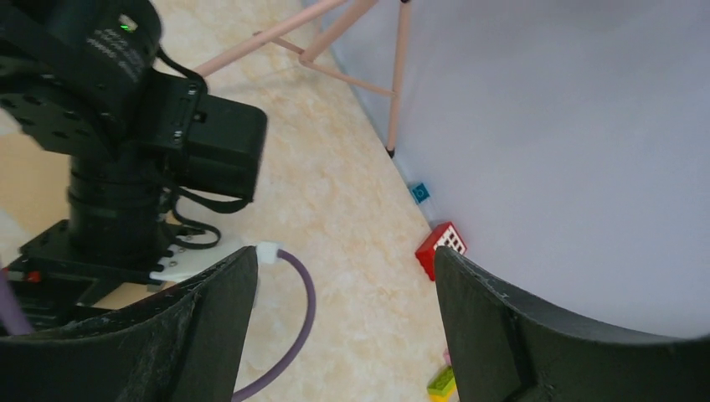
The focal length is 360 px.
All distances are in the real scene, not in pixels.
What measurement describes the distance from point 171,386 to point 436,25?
0.589 m

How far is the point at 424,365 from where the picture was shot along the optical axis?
58.2cm

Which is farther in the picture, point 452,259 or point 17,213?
point 17,213

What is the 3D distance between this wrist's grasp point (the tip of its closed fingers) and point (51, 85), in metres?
0.142

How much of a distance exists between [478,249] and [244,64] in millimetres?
513

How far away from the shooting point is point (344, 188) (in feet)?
1.897

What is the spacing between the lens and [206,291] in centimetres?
9.5

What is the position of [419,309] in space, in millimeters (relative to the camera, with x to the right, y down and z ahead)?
(109, 179, 611)

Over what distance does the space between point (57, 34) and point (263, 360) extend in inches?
14.99

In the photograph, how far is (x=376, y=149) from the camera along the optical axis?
2.136 ft

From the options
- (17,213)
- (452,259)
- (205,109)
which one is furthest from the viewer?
(17,213)

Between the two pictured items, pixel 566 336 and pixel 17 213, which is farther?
pixel 17 213

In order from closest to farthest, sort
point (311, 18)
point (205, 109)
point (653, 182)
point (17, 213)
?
1. point (205, 109)
2. point (17, 213)
3. point (311, 18)
4. point (653, 182)

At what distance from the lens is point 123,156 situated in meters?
0.215

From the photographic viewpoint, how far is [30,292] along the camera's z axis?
0.222 meters

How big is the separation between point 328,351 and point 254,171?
334 mm

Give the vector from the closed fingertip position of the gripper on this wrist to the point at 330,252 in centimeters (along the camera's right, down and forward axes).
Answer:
(-3.2, 5.1, 37.9)

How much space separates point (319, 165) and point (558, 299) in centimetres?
47.0

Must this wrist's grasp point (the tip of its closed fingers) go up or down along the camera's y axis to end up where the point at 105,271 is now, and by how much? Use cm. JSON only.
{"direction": "down", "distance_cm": 2.5}

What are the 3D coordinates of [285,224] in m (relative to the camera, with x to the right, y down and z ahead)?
(-0.096, 0.028, 0.495)

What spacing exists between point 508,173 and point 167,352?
58.8 centimetres

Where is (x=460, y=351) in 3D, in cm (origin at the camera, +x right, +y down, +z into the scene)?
(3.3, 4.6, 11.3)

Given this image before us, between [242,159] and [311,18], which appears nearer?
[242,159]

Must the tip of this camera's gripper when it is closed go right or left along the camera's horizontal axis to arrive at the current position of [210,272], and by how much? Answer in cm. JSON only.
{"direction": "left", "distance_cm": 3.9}

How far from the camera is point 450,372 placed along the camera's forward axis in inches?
23.43

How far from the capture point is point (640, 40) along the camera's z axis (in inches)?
16.33

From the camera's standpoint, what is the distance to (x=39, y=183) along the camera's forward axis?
0.341 m
